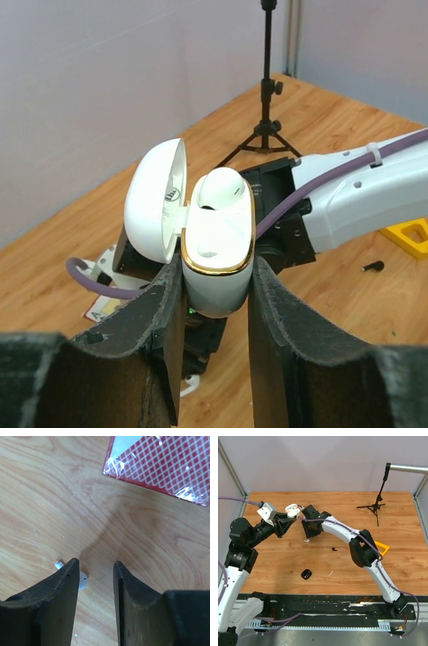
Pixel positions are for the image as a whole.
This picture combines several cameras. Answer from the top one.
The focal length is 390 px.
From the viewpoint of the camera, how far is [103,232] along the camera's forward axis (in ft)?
2.134

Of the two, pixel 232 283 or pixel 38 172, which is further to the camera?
pixel 38 172

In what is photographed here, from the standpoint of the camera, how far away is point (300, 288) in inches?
21.53

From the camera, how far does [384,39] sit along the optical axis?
79.5 centimetres

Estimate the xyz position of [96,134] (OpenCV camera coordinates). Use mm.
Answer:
(-206, -140, 683)

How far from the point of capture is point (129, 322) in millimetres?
85

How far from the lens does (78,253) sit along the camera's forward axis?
24.65 inches

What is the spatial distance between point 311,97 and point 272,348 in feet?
2.909

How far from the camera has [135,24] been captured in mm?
641

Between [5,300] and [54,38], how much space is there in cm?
38.9

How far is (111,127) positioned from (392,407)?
716 millimetres

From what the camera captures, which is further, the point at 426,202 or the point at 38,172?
the point at 38,172

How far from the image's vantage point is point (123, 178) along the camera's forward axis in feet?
2.432

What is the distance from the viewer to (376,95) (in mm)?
879

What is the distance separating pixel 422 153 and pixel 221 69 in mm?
647

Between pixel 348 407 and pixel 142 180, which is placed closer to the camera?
pixel 348 407

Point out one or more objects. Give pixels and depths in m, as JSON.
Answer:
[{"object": "white charging case", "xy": [219, 259], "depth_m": 0.111}]

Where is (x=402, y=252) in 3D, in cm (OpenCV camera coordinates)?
(28.4, 5.9, 57.2)
